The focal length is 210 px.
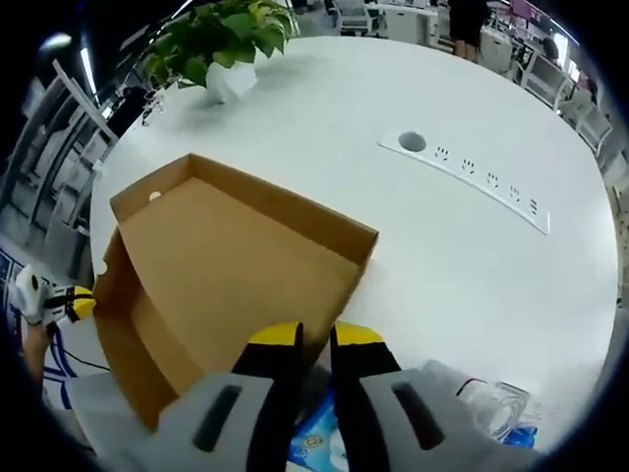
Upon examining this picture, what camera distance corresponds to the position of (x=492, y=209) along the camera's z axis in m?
0.186

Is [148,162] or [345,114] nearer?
[345,114]

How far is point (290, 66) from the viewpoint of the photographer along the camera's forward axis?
1.477ft

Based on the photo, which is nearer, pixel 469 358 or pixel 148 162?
pixel 469 358

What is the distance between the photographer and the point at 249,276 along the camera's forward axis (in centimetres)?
16.7

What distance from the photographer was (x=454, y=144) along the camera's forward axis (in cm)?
23.4

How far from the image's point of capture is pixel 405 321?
169 millimetres

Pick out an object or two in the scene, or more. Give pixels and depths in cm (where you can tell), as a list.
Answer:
- white table (473,265): 17.1 cm
- clear plastic packet (496,401)
- opened lid (240,262): 17.8 cm

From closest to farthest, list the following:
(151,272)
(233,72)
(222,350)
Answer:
1. (222,350)
2. (151,272)
3. (233,72)

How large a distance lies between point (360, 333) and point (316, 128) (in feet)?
0.970

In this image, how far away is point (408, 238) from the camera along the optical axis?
0.656ft

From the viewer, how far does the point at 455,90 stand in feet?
0.941

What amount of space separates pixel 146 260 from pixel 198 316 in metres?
0.096

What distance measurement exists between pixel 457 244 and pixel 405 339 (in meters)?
0.113

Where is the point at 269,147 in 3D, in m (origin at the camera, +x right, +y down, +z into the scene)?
(-0.071, -0.132, 0.300)

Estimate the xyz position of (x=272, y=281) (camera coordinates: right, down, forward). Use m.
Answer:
(-0.035, 0.041, 0.166)

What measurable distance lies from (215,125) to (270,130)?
0.576 ft

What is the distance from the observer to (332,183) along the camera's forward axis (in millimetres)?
247
